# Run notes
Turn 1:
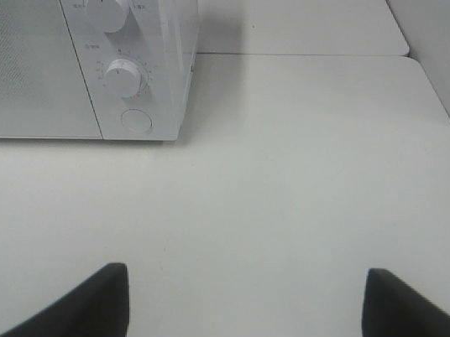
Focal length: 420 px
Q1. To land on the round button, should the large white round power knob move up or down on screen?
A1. down

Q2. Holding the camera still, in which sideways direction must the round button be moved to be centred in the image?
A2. right

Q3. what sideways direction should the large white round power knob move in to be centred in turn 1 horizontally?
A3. right

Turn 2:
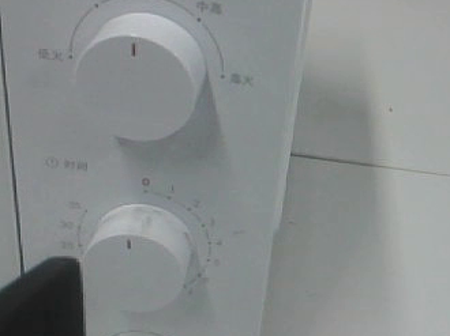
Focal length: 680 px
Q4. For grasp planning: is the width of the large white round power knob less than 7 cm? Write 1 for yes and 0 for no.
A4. 1

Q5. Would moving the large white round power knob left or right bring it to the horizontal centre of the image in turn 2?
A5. right

